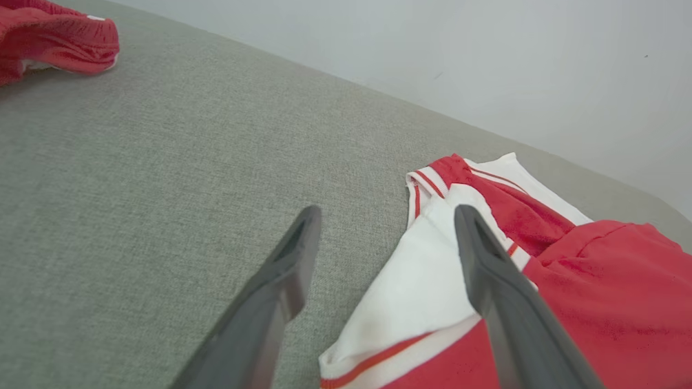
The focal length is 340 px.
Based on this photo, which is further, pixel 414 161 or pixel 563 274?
pixel 414 161

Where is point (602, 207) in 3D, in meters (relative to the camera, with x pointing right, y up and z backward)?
(0.312, -0.017, -0.378)

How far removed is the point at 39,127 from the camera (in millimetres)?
188

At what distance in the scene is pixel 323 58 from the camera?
1.996 feet

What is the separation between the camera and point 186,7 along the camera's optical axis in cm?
56.1

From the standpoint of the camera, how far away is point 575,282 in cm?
20.4

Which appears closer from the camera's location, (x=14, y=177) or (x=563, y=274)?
(x=14, y=177)

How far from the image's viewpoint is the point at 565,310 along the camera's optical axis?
7.49 inches

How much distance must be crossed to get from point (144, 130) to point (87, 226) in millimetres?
74

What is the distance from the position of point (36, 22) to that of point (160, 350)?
18.2 cm

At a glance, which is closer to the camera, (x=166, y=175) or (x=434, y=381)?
(x=434, y=381)

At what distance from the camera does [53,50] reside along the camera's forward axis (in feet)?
0.68

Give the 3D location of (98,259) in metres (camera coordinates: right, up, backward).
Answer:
(-0.102, -0.027, -0.149)

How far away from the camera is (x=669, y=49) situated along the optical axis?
573mm

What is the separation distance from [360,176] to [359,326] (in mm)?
111

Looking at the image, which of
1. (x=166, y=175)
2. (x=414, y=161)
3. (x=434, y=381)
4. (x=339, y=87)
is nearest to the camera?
(x=434, y=381)

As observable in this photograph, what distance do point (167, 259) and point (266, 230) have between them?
0.05 m

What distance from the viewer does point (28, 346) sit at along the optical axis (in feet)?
0.41

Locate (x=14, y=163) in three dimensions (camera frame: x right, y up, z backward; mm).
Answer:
(-156, 15, -168)

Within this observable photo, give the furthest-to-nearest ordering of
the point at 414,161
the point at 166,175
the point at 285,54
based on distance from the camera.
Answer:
the point at 285,54
the point at 414,161
the point at 166,175

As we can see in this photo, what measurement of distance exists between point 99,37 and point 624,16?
0.78m

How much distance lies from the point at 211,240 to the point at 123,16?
30.5cm

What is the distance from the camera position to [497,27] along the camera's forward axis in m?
0.56
